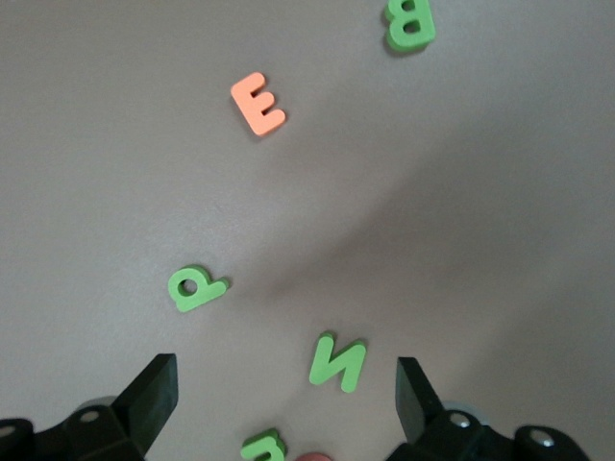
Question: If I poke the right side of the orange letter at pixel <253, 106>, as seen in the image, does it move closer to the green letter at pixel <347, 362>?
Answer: no

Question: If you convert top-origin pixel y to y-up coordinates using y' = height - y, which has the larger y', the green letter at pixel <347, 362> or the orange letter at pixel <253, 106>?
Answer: the orange letter

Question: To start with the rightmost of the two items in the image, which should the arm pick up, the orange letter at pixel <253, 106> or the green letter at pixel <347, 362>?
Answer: the green letter

